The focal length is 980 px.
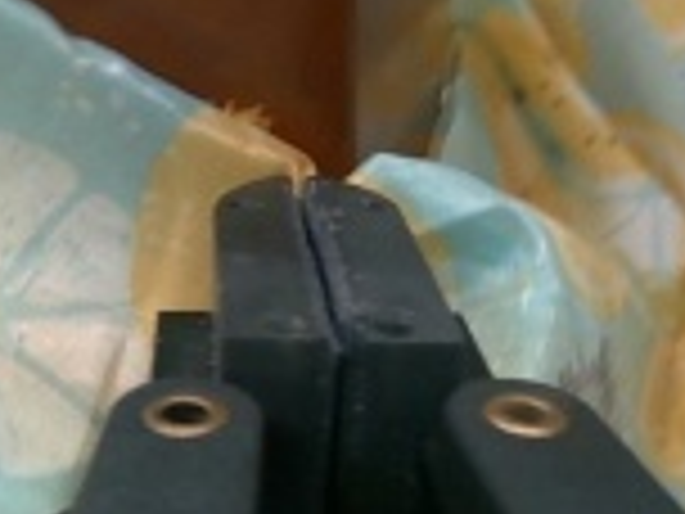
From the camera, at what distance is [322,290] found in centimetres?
9.0

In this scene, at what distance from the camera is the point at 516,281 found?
10.7cm

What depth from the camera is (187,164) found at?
4.85 inches

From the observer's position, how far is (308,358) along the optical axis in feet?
0.265

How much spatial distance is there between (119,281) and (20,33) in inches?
1.36

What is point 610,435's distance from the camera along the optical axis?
7.5cm

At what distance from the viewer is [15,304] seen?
0.118 metres

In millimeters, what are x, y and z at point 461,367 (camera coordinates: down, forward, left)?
(9, 83, -9)

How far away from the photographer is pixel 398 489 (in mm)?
83

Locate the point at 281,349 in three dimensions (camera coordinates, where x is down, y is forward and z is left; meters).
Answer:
(0.007, 0.080, 0.005)

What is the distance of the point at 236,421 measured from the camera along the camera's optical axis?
2.85 inches

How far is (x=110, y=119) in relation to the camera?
122 millimetres

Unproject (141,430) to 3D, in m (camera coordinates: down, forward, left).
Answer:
(0.013, 0.071, 0.015)
